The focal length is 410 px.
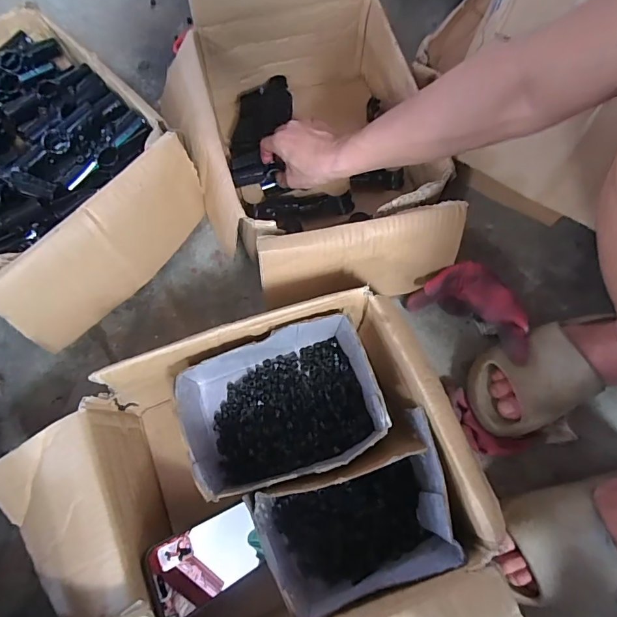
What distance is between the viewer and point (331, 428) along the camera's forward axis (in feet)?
1.657

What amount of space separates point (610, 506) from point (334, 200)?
0.505 meters

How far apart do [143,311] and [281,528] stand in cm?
34.1

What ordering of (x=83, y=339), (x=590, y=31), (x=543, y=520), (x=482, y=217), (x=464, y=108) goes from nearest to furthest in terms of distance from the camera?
(x=590, y=31)
(x=464, y=108)
(x=543, y=520)
(x=83, y=339)
(x=482, y=217)

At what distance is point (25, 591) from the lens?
17.67 inches

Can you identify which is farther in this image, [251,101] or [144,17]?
[144,17]

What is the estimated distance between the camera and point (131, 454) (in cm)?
46.3

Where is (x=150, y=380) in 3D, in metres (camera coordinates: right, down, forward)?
(-0.186, 0.085, 0.482)

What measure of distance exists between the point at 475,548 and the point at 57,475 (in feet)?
1.329

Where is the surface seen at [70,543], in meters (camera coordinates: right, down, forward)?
(-0.221, 0.218, 0.378)

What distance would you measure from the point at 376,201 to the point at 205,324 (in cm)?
32.5

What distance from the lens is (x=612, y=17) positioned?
298 millimetres

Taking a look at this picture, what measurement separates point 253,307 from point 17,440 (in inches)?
13.29

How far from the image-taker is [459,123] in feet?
1.341

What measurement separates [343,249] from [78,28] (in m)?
0.675

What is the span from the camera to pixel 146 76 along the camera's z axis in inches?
28.50

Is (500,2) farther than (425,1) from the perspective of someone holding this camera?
No

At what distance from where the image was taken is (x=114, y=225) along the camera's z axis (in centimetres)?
51.2

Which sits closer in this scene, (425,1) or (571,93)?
(571,93)

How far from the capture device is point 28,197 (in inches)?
20.51

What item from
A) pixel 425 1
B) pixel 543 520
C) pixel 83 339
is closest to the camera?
pixel 543 520

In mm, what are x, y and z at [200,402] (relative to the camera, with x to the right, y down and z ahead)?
(-137, 119, 521)

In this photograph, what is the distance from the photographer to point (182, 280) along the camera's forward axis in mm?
600
